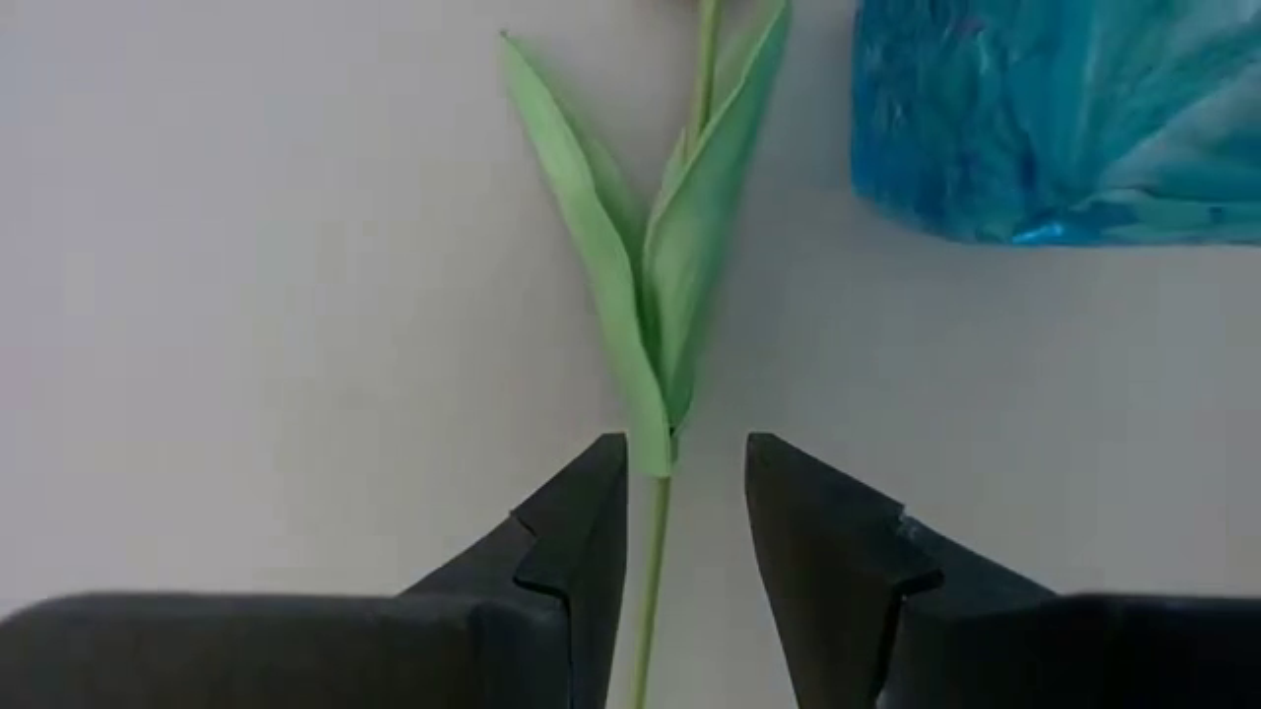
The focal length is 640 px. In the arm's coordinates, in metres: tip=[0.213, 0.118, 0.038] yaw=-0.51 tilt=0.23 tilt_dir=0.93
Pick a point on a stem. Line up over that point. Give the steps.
Stem: at (659, 481)
Going straight down, the gripper lands at: (680, 436)
Error right in the picture ≈ -0.003 m
Error up in the picture ≈ -0.014 m
Picture right, in the arm's axes = (cos(yaw), sin(yaw)) = (cos(-0.51), sin(-0.51)) = (0.873, -0.488)
Picture up, in the arm's axes = (-sin(yaw), cos(yaw)) = (0.488, 0.873)
Move = error right × picture right + error up × picture up = -0.003 × (0.873, -0.488) + (-0.014) × (0.488, 0.873) = (-0.009, -0.011) m
Goal = tip + move = (0.213, 0.118) + (-0.009, -0.011) = (0.204, 0.107) m
Distance to move = √((-0.009)² + (-0.011)²) = 0.014 m
Lined up before moving (within 0.02 m)? 0.014 < 0.02, so yes
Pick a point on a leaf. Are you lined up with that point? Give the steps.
Leaf: at (558, 146)
Going straight down, the gripper lands at: (680, 436)
Error right in the picture ≈ -0.026 m
Error up in the picture ≈ 0.060 m
Picture right, in the arm's axes = (cos(yaw), sin(yaw)) = (cos(-0.51), sin(-0.51)) = (0.873, -0.488)
Picture up, in the arm's axes = (-sin(yaw), cos(yaw)) = (0.488, 0.873)
Move = error right × picture right + error up × picture up = -0.026 × (0.873, -0.488) + 0.060 × (0.488, 0.873) = (0.007, 0.065) m
Goal = tip + move = (0.213, 0.118) + (0.007, 0.065) = (0.220, 0.183) m
Distance to move = √(0.007² + 0.065²) = 0.065 m
Lined up (within 0.02 m)? 0.065 ≥ 0.02, so no
